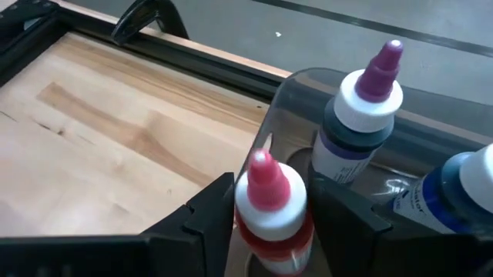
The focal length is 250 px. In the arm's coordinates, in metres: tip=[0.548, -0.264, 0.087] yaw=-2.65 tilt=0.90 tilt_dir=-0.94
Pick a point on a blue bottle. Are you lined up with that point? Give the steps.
Blue bottle: pixel (454, 191)
Going straight down, the gripper lands at: (274, 181)
Gap right in the picture ≈ 0.075 m
Gap up in the picture ≈ -0.006 m
Picture right, in the arm's axes = (cos(yaw), sin(yaw)) = (cos(-2.65), sin(-2.65)) = (-0.882, -0.472)
Picture up, in the arm's axes = (-sin(yaw), cos(yaw)) = (0.472, -0.882)
Move = gap right * picture right + gap up * picture up = 0.075 * (-0.882, -0.472) + (-0.006) * (0.472, -0.882) = (-0.069, -0.030) m
New position = tip + move = (0.548, -0.264) + (-0.069, -0.030) = (0.479, -0.294) m
Distance to move = sqrt((-0.069)^2 + (-0.030)^2) = 0.075 m
Lined up (within 0.02 m)? 0.075 >= 0.02, so no
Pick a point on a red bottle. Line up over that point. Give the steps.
Red bottle: pixel (271, 208)
Going straight down, the gripper lands at: (274, 181)
Gap right in the picture ≈ 0.000 m
Gap up in the picture ≈ -0.016 m
Picture right, in the arm's axes = (cos(yaw), sin(yaw)) = (cos(-2.65), sin(-2.65)) = (-0.882, -0.472)
Picture up, in the arm's axes = (-sin(yaw), cos(yaw)) = (0.472, -0.882)
Move = gap right * picture right + gap up * picture up = 0.000 * (-0.882, -0.472) + (-0.016) * (0.472, -0.882) = (-0.008, 0.014) m
New position = tip + move = (0.548, -0.264) + (-0.008, 0.014) = (0.540, -0.250) m
Distance to move = sqrt((-0.008)^2 + 0.014^2) = 0.016 m
Lined up to begin with (within 0.02 m)? 0.016 < 0.02, so yes
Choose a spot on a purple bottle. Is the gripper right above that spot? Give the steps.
Purple bottle: pixel (358, 126)
Going straight down, the gripper lands at: (274, 181)
Gap right in the picture ≈ 0.040 m
Gap up in the picture ≈ 0.023 m
Picture right, in the arm's axes = (cos(yaw), sin(yaw)) = (cos(-2.65), sin(-2.65)) = (-0.882, -0.472)
Picture up, in the arm's axes = (-sin(yaw), cos(yaw)) = (0.472, -0.882)
Move = gap right * picture right + gap up * picture up = 0.040 * (-0.882, -0.472) + 0.023 * (0.472, -0.882) = (-0.024, -0.039) m
New position = tip + move = (0.548, -0.264) + (-0.024, -0.039) = (0.524, -0.303) m
Distance to move = sqrt((-0.024)^2 + (-0.039)^2) = 0.046 m
Lined up (within 0.02 m)? 0.046 >= 0.02, so no
